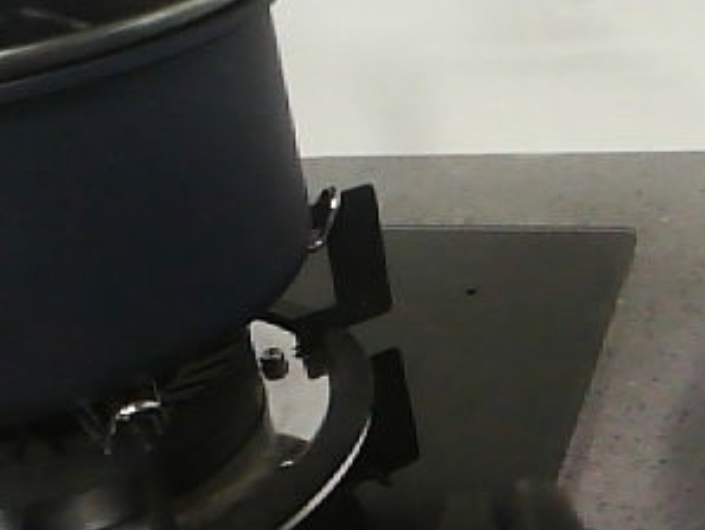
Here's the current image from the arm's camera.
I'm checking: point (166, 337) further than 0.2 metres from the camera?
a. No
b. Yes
b

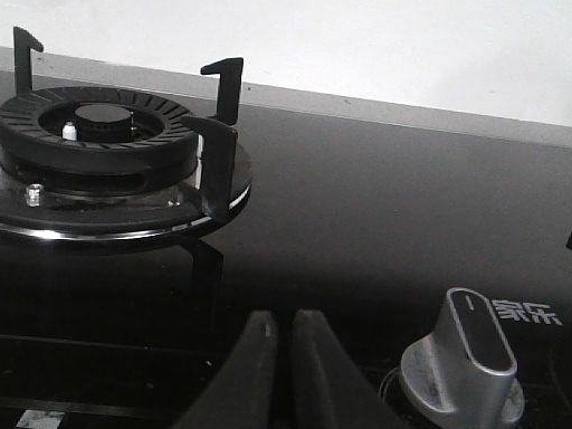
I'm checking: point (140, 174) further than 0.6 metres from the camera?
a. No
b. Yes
a

